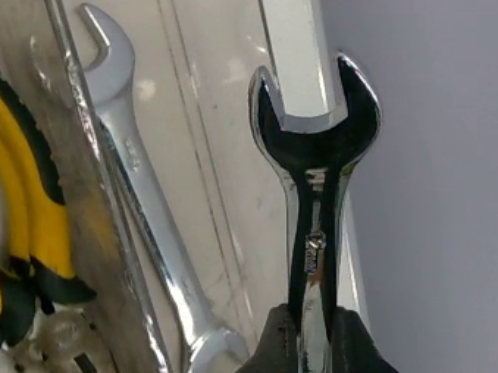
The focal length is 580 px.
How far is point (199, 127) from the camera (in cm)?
27.2
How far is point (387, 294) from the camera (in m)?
0.416
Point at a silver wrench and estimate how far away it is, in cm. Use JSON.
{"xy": [206, 335], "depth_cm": 28.2}
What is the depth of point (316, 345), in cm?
11.4
